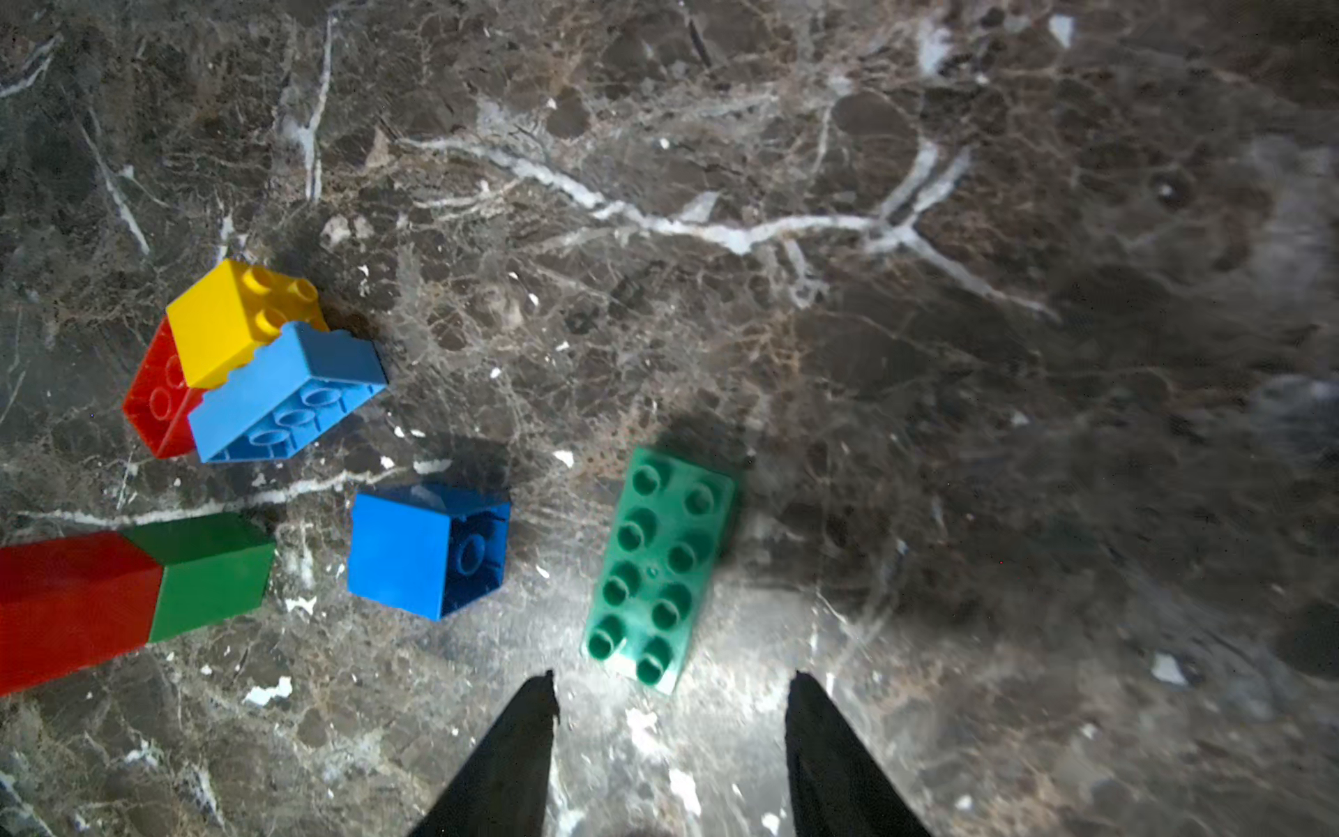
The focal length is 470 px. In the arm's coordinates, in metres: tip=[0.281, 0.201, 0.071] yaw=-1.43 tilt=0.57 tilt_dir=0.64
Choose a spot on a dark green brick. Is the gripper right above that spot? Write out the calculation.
Dark green brick: at (659, 564)
Going straight down, the gripper lands at: (720, 603)
Offset right in the picture ≈ -0.014 m
Offset up in the picture ≈ 0.015 m
Picture right, in the arm's axes = (cos(yaw), sin(yaw)) = (cos(-1.43), sin(-1.43)) = (0.140, -0.990)
Picture up, in the arm's axes = (-sin(yaw), cos(yaw)) = (0.990, 0.140)
Move = offset right × picture right + offset up × picture up = -0.014 × (0.140, -0.990) + 0.015 × (0.990, 0.140) = (0.013, 0.016) m
Goal = tip + move = (0.281, 0.201) + (0.013, 0.016) = (0.294, 0.217) m
Length of the move = √(0.013² + 0.016²) = 0.021 m
Lined up (within 0.02 m)? 0.021 ≥ 0.02, so no
